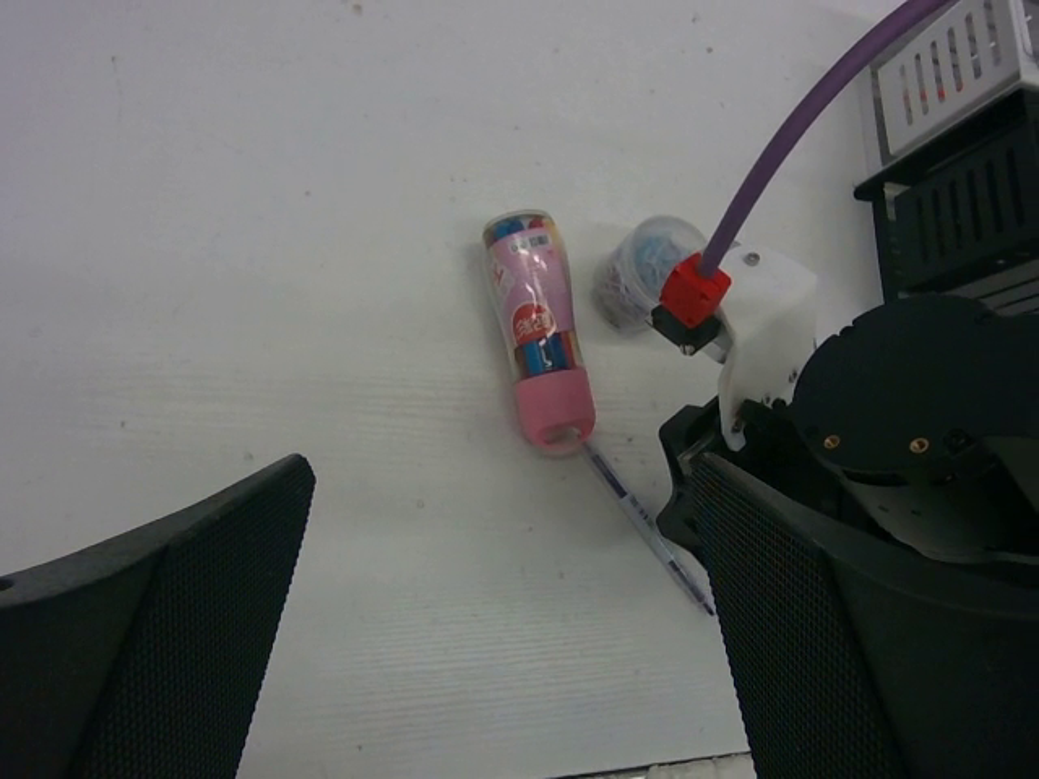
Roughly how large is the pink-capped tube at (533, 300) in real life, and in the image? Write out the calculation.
Real span ~ 13.9 cm
Edge pixels: (517, 211), (562, 454)
Span in pixels = sqrt((562 - 517)**2 + (454 - 211)**2) = 247 px
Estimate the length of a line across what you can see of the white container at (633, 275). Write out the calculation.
Real span ~ 7.4 cm
Edge pixels: (606, 319), (679, 219)
Span in pixels = sqrt((679 - 606)**2 + (319 - 219)**2) = 124 px
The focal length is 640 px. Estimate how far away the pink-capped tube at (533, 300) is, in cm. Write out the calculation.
Depth = focal length * real span / span in pixels = 640 * 13.9 / 247 = 36.0 cm
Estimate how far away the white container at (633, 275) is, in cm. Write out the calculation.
Depth = focal length * real span / span in pixels = 640 * 7.4 / 124 = 38.2 cm
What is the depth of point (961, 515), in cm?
15.7
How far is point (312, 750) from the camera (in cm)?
31.0
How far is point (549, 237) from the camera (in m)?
0.356
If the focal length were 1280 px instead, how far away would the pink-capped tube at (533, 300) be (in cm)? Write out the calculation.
Depth = focal length * real span / span in pixels = 1280 * 13.9 / 247 = 72.0 cm
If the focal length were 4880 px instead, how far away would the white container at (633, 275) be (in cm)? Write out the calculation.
Depth = focal length * real span / span in pixels = 4880 * 7.4 / 124 = 291.2 cm
